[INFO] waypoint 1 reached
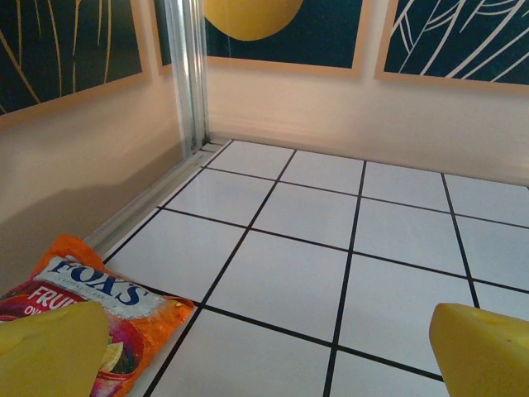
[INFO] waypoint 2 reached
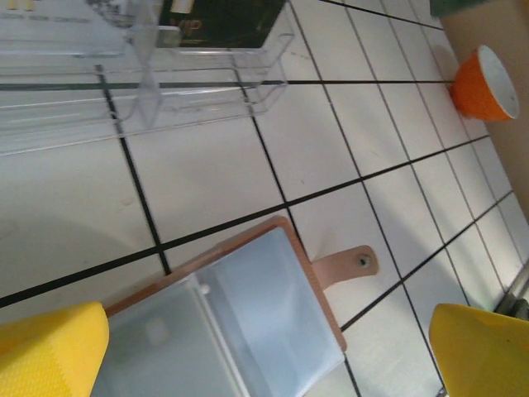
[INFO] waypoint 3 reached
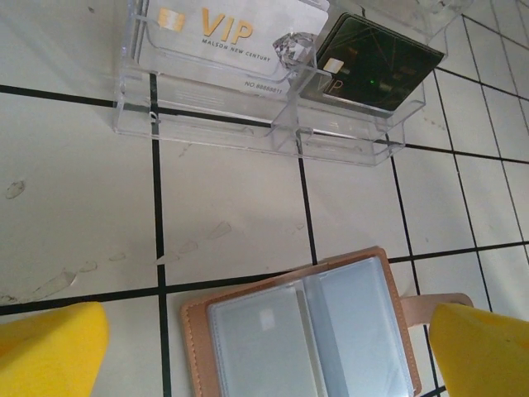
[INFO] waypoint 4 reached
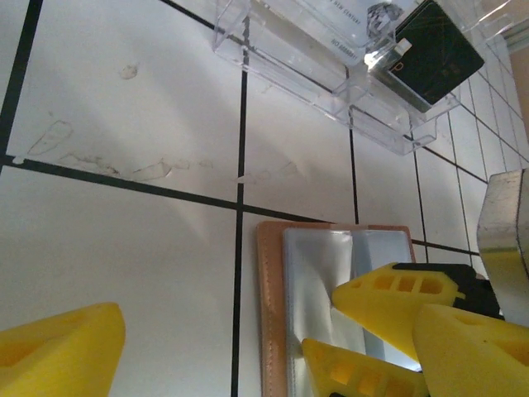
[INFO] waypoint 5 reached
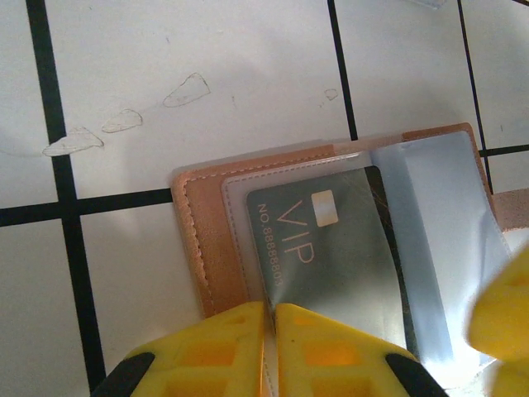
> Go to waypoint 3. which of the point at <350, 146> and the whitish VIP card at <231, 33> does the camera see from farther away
the point at <350, 146>
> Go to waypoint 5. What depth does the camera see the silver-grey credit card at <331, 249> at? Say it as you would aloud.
four inches
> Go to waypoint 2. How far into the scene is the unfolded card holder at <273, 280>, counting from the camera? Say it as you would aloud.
eight inches
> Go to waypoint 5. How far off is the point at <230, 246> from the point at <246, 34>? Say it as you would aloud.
three inches
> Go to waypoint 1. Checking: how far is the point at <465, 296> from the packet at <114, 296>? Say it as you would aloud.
ten inches
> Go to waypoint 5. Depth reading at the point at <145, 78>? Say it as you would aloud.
four inches
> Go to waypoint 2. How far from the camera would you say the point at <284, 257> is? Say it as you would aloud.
nine inches
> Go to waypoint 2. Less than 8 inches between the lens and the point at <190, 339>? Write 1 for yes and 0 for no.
1
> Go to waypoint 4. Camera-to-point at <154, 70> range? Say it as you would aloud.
six inches
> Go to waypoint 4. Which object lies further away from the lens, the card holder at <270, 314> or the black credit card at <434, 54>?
the black credit card
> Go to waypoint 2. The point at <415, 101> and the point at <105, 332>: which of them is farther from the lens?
the point at <415, 101>
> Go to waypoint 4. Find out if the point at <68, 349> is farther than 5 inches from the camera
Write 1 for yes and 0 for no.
0
